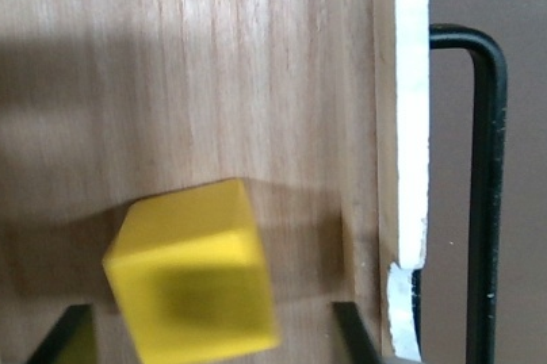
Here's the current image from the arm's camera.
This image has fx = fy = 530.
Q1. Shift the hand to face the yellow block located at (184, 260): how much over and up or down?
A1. 0.9 cm left, then 1.9 cm up

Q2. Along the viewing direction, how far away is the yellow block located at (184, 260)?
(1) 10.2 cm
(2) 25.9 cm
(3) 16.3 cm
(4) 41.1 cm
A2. 3

